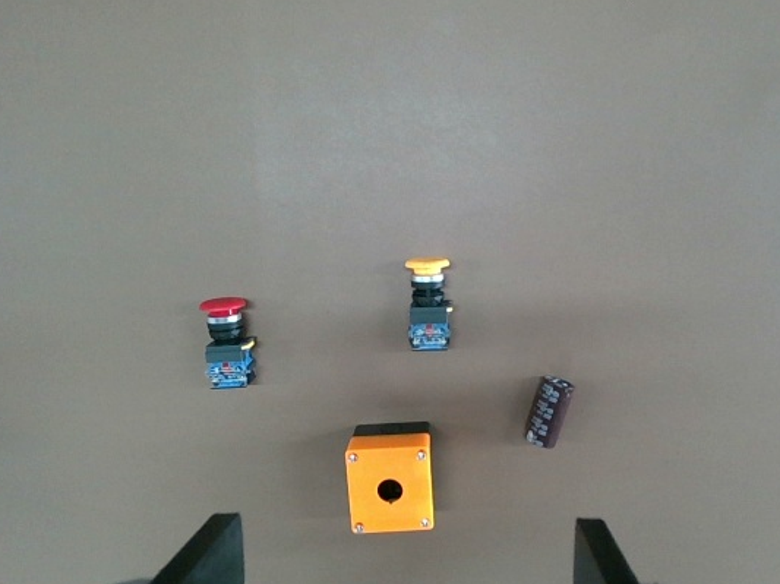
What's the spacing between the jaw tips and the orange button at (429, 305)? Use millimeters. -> 342 mm.
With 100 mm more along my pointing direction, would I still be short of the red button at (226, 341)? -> Yes.
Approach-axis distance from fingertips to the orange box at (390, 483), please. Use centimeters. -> 32.9 cm.
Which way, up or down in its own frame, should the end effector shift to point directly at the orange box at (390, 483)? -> Down.
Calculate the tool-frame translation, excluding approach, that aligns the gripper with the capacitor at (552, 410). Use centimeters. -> 10.5 cm right; 5.7 cm down.
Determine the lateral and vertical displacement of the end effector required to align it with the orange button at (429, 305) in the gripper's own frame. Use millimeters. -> 5 mm left; 39 mm up.
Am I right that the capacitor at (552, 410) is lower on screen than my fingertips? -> No.
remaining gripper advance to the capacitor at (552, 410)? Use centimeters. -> 34.2 cm.
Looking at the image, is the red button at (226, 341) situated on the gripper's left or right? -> Left.
